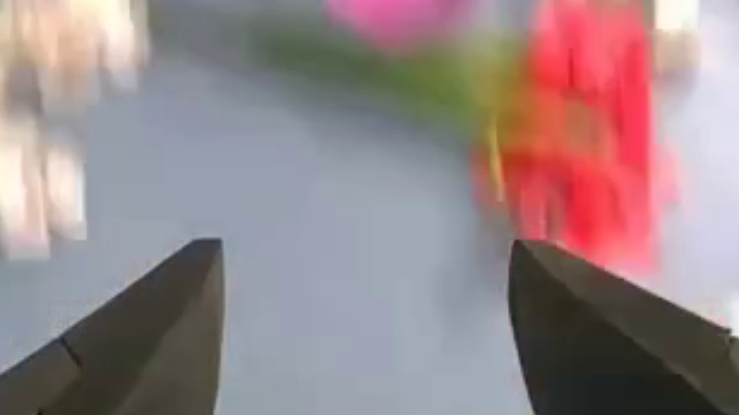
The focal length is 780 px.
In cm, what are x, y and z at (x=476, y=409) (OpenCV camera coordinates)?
(3.5, 6.7, 27.1)

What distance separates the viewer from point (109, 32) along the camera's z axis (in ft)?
0.90

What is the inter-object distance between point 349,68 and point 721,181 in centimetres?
17.1

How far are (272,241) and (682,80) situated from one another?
0.22 meters

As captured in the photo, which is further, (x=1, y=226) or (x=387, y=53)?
(x=387, y=53)

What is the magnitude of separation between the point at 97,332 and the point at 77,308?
0.19m

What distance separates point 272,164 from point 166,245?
0.05 m

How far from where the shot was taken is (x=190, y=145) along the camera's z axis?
0.30m

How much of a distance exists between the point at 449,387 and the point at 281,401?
5.8 cm

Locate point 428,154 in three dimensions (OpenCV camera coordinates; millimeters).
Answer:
(24, -22, 321)

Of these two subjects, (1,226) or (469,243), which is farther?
(469,243)

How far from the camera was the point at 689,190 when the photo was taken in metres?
0.34

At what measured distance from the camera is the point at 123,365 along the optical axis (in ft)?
0.22

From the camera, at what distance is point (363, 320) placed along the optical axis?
277mm

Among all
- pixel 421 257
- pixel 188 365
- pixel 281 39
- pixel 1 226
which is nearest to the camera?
pixel 188 365

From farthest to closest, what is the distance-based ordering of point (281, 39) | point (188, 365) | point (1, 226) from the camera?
point (281, 39)
point (1, 226)
point (188, 365)

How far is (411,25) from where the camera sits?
34.6cm

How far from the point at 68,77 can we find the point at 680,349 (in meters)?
0.25

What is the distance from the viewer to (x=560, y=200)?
12.33 inches

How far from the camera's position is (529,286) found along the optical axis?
4.13 inches

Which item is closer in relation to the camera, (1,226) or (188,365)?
(188,365)

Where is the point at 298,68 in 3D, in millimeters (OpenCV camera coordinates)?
(-30, -60, 327)

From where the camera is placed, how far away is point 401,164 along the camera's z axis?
31.5 cm
